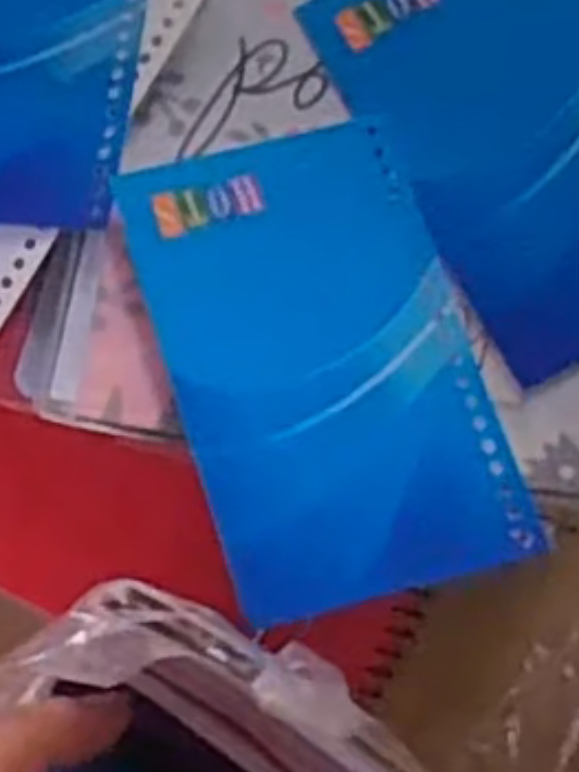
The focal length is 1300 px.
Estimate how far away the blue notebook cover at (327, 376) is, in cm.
34.6
